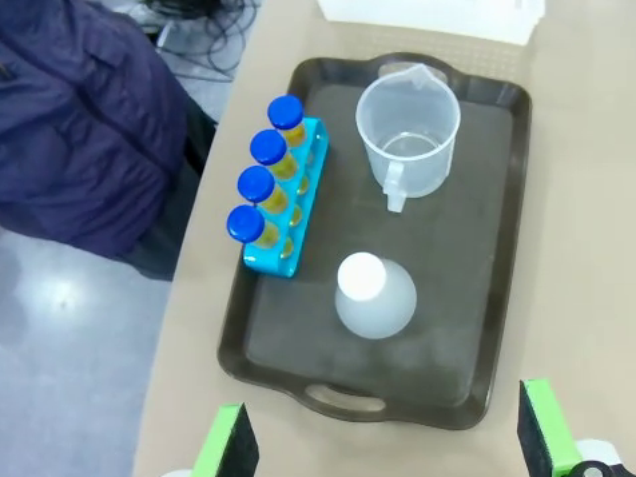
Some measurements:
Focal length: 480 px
In the real scene, the point at (354, 452) and the point at (314, 156) are separated by 0.330m, point to point.
Seen from the camera, the point at (162, 108) lies further off than the point at (595, 274) by about 0.193m.
In this image, the depth of the point at (354, 452) is roughly 0.474m.
Of the two, the point at (573, 409) and the point at (119, 340), the one nearest the camera is the point at (573, 409).
The distance from the point at (287, 255) to the point at (595, 274) is 0.337m.
